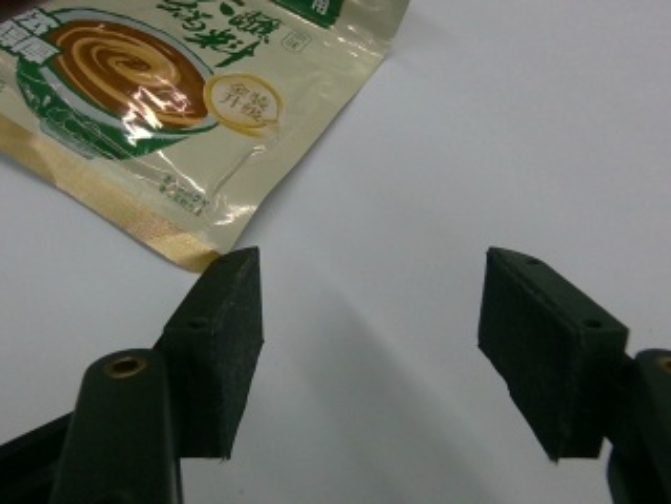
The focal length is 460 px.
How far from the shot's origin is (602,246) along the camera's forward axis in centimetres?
17.6

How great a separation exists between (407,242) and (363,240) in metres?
0.02

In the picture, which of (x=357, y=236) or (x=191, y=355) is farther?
(x=357, y=236)

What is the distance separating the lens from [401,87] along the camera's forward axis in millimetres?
201

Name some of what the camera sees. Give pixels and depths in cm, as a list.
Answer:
- cream pouch (133,72): 15.5 cm

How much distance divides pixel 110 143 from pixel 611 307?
18.0cm

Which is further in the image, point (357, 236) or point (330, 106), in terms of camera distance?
point (330, 106)

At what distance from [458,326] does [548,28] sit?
19.2 centimetres

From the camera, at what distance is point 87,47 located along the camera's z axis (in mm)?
155

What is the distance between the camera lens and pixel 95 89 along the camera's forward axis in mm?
149

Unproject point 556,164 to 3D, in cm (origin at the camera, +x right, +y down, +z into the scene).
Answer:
(9.5, -3.7, 19.4)

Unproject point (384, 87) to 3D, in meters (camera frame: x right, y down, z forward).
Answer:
(0.022, -0.072, 0.198)

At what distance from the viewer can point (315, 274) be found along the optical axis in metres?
0.15

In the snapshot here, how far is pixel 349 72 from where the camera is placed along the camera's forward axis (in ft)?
0.65

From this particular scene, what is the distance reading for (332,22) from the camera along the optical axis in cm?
20.8

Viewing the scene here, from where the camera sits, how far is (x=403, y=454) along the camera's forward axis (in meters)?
0.12

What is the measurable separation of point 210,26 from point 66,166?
0.08 m

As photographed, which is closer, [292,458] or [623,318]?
[292,458]
